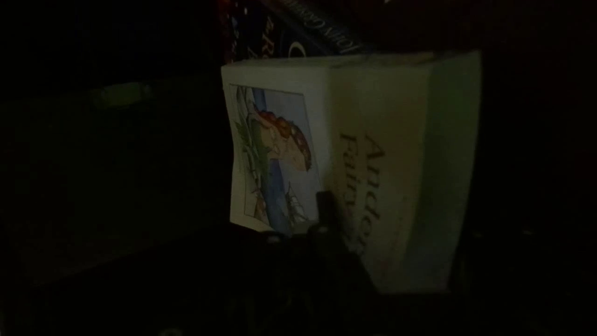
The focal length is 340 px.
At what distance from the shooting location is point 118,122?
0.311m

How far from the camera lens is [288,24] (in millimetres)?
197

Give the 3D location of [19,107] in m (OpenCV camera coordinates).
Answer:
(-0.231, -0.052, 0.283)

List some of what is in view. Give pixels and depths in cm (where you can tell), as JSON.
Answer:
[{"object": "pale book", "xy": [352, 159]}, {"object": "dark book", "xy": [284, 37], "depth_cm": 20.3}]

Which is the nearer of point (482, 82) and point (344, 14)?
point (482, 82)

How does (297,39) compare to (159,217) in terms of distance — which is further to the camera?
(159,217)

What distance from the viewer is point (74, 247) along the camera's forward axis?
12.06 inches

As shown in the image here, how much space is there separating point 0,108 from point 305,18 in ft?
0.867

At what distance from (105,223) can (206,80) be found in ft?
0.542

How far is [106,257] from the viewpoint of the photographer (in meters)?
0.317

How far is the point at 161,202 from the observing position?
333 mm

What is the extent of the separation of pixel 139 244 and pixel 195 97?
0.152m

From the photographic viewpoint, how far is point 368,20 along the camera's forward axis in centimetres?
18.9

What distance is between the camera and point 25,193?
0.288 meters

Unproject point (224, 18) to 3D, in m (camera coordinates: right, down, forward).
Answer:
(-0.062, -0.124, 0.280)

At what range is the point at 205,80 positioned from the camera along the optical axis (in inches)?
13.51

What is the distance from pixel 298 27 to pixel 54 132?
236 mm
